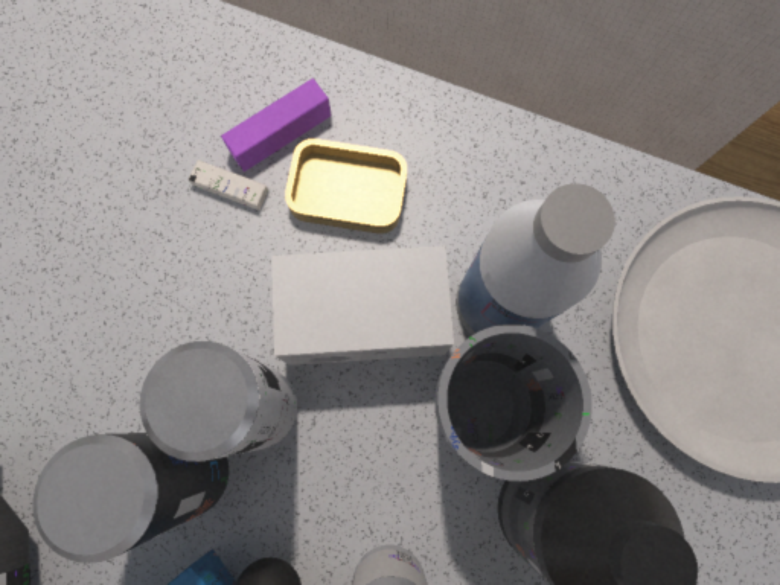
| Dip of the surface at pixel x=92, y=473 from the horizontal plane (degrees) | 0 |
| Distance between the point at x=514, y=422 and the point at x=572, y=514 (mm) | 117 |
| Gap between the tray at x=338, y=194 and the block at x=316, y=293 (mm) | 27 |
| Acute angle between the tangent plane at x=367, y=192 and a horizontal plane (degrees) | 0 |
